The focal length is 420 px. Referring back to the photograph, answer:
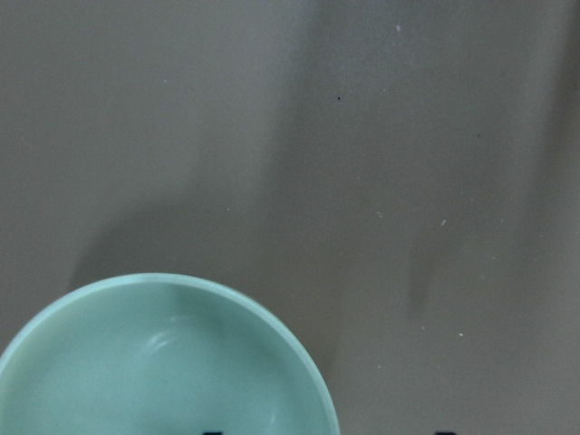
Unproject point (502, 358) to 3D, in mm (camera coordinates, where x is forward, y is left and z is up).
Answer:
(204, -103, -69)

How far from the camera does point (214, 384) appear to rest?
0.675ft

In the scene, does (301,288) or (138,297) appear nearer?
(138,297)

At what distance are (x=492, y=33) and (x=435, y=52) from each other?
2.9 centimetres

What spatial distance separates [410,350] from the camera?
20.5cm

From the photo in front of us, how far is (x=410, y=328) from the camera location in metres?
0.205

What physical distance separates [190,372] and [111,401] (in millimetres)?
39

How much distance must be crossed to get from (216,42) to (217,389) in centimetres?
17.0

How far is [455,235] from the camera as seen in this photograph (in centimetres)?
20.4

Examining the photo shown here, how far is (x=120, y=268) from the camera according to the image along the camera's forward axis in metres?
0.208

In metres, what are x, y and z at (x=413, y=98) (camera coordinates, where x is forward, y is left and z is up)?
(0.203, -0.059, 0.057)

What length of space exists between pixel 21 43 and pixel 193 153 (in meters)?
0.103

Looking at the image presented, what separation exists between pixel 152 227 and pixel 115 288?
5.1cm

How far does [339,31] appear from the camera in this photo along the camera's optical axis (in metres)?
0.204

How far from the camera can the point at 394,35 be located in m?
0.203

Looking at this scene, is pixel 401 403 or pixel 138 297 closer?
pixel 138 297

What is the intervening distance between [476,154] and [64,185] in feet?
0.665

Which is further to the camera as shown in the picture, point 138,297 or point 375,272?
point 375,272

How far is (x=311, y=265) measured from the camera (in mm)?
206

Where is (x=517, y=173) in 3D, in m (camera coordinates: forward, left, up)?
(0.202, -0.110, 0.021)

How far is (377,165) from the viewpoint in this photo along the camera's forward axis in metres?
0.204
